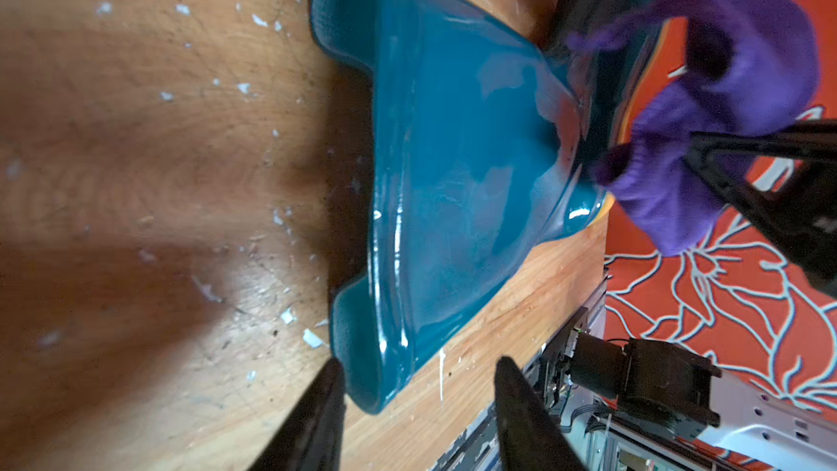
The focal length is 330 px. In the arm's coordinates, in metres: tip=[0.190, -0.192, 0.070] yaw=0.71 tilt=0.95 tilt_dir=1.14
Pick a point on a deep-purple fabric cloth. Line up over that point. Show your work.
Deep-purple fabric cloth: at (745, 88)
Going straight down, the gripper lands at: (308, 315)
Offset right in the picture ~ 0.150 m
Offset up in the picture ~ 0.086 m
Picture right, in the arm's axes = (cos(yaw), sin(yaw)) = (cos(0.71), sin(0.71)) = (0.758, 0.652)
Picture up, in the arm's axes = (-sin(yaw), cos(yaw)) = (-0.652, 0.758)
Move = offset right * picture right + offset up * picture up = 0.150 * (0.758, 0.652) + 0.086 * (-0.652, 0.758) = (0.058, 0.163) m
Goal = tip + move = (0.190, -0.192) + (0.058, 0.163) = (0.248, -0.029) m
Distance to move = sqrt(0.058**2 + 0.163**2) = 0.173 m
Lined up to begin with (within 0.02 m)? 0.173 >= 0.02, so no
